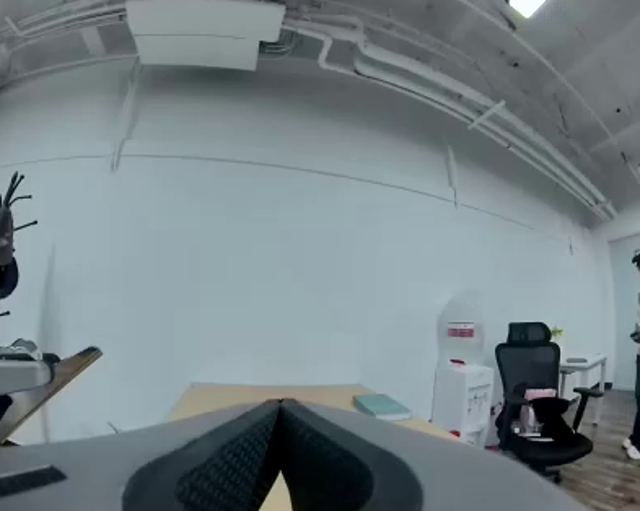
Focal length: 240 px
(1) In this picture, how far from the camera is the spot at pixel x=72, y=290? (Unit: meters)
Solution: 1.038 meters from the camera.
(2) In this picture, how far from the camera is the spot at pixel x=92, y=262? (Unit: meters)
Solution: 1.118 meters from the camera.
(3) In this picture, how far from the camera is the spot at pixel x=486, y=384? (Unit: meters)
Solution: 1.424 meters from the camera.
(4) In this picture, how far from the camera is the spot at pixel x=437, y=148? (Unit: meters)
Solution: 2.223 meters from the camera.
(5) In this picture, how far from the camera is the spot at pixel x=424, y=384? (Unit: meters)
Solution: 1.597 meters from the camera.
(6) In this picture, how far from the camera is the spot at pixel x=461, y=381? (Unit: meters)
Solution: 1.417 meters from the camera.
